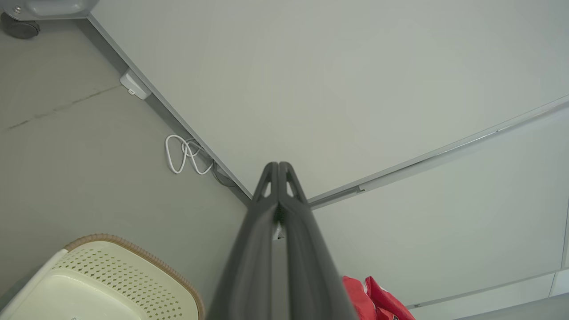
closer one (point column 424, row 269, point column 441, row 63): Point column 441, row 63.
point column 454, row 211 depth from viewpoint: 92.4 cm.
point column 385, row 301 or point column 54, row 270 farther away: Point column 385, row 301.
